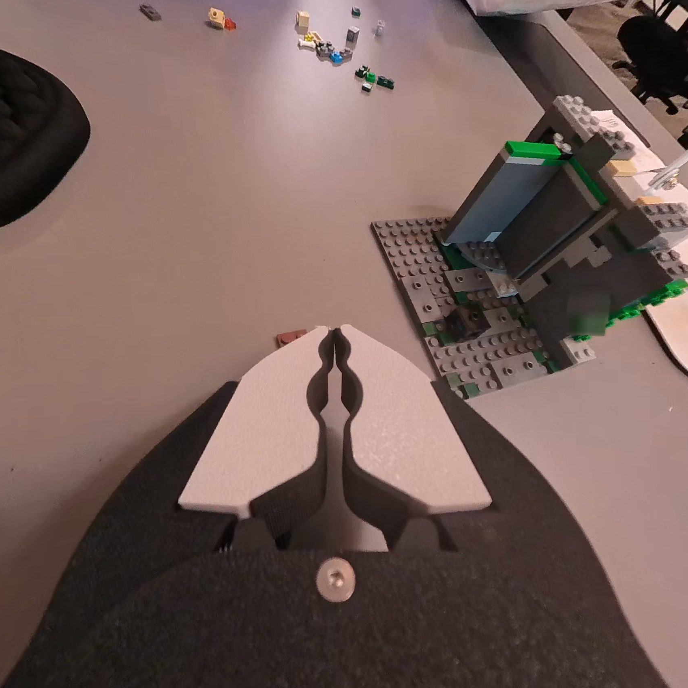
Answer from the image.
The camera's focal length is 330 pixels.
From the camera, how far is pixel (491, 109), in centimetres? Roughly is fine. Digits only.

34

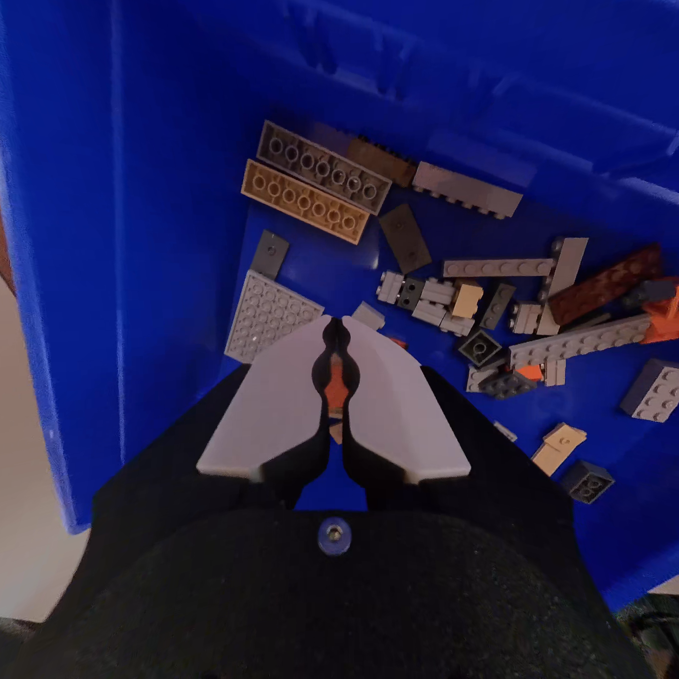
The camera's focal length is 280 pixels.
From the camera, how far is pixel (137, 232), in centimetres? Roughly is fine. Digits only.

10

